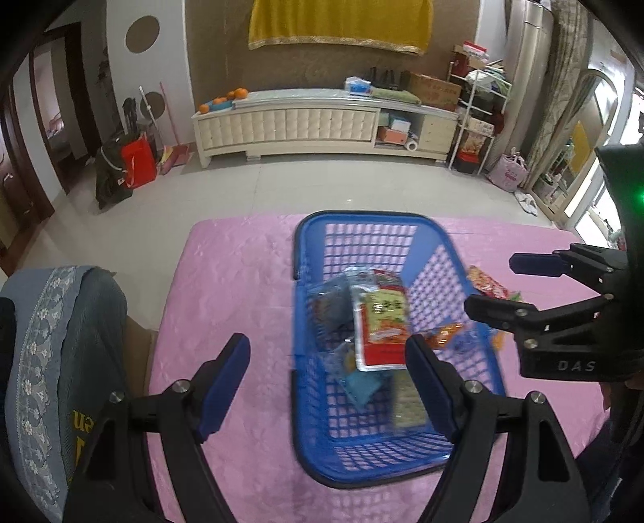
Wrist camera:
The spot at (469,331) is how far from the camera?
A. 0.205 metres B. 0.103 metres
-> A
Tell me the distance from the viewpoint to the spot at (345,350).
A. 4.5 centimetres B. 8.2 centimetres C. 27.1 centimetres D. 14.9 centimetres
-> C
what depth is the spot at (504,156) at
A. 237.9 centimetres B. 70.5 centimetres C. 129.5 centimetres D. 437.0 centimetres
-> C
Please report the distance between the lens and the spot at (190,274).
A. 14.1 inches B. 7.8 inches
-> A
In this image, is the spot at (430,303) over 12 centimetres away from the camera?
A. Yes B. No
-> A
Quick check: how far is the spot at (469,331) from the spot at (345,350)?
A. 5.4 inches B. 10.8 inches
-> A
